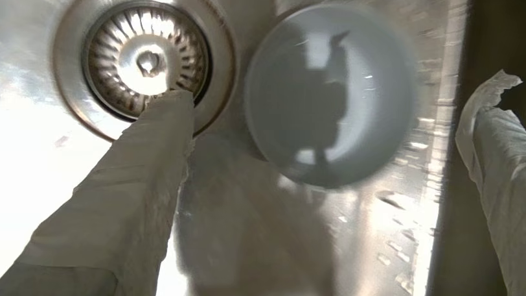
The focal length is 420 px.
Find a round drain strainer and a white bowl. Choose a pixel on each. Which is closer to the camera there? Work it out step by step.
Round drain strainer: pixel (147, 56), depth ≈ 29.4 cm
White bowl: pixel (331, 91), depth ≈ 33.1 cm
Compare the depths: 29.4 < 33.1
Closer to the camera: round drain strainer
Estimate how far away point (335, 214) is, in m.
0.337
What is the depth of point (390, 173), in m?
0.347
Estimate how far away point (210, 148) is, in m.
0.312
